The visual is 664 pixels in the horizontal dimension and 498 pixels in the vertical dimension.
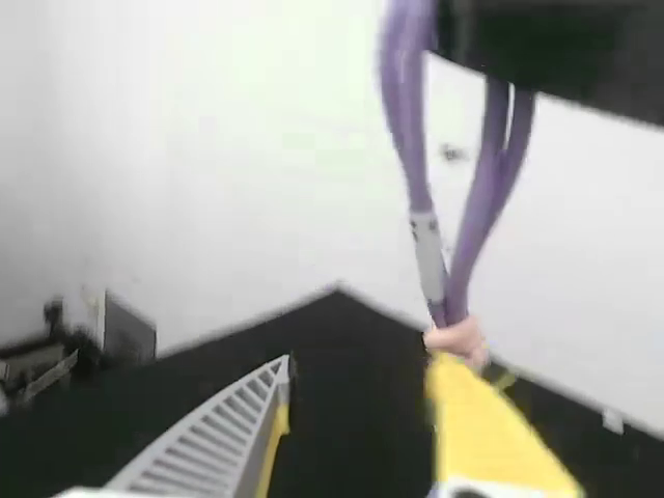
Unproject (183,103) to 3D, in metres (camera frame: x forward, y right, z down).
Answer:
(1.219, -0.355, -0.364)

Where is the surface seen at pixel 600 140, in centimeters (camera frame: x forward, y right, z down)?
(61.9, 36.5, -13.6)

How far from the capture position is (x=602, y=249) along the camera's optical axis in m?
0.647

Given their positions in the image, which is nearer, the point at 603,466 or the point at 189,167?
the point at 603,466

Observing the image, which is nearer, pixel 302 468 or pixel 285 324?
pixel 302 468

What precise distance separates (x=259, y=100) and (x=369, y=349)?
2.024 ft

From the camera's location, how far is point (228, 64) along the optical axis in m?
1.069

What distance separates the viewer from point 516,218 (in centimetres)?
71.2

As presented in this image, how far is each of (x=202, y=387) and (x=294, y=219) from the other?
1.752ft

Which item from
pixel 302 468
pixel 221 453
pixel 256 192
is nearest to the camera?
pixel 221 453

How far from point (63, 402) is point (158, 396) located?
101mm

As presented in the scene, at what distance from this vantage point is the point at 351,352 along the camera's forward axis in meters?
0.654

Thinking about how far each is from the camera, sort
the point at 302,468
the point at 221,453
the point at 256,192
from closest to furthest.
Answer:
1. the point at 221,453
2. the point at 302,468
3. the point at 256,192

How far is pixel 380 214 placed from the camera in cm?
87.4

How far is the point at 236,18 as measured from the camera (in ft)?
3.345

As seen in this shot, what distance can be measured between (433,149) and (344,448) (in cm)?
49.2

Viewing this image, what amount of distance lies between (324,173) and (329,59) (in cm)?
21.2

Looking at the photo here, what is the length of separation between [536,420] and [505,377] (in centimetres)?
8.8

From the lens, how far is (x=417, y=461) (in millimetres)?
484

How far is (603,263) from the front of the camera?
64.9cm

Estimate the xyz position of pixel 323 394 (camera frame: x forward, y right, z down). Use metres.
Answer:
(0.560, 0.003, 0.178)

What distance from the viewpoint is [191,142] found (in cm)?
123.1

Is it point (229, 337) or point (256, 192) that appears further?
point (256, 192)
